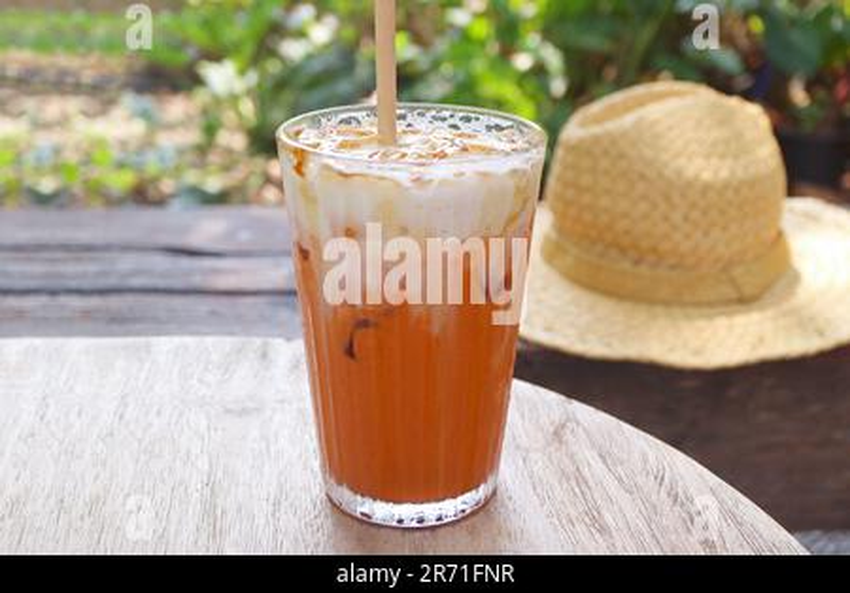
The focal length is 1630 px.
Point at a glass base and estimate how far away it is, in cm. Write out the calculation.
Pixel: (410, 508)
Edge pixels: (331, 501), (486, 503)
Apparent size = √((486 - 331)² + (503 - 501)²) = 155 px
Actual size ≈ 5.6 cm
Distance = focal length × actual size / apparent size = 1630 × 5.6 / 155 = 58.9 cm
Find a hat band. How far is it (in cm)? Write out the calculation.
Pixel: (669, 280)
Edge pixels: (546, 261), (777, 280)
Apparent size = √((777 - 546)² + (280 - 261)²) = 232 px
Actual size ≈ 14.7 cm
Distance = focal length × actual size / apparent size = 1630 × 14.7 / 232 = 103.3 cm
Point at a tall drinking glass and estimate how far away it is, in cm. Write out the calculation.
Pixel: (410, 297)
Edge pixels: (410, 104), (410, 524)
Apparent size = 524 - 104 = 420 px
Actual size ≈ 14.7 cm
Distance = focal length × actual size / apparent size = 1630 × 14.7 / 420 = 57.0 cm
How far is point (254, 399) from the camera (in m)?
0.678
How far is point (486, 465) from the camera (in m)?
0.600
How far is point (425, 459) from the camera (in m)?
0.587
